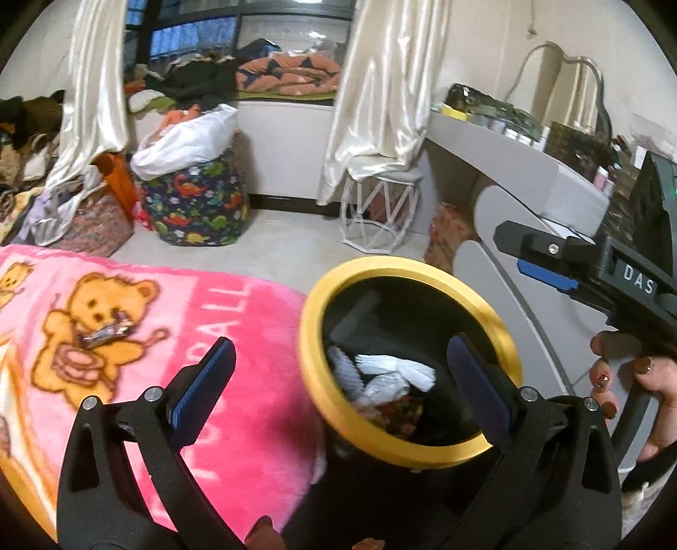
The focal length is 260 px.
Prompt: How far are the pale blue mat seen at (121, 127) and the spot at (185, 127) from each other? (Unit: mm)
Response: Not visible

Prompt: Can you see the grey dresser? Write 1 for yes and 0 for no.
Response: 1

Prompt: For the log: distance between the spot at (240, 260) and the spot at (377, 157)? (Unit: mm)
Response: Approx. 776 mm

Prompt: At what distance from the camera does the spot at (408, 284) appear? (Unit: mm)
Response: Approx. 360 mm

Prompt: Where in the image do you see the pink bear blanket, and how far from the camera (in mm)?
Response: (156, 359), 211 mm

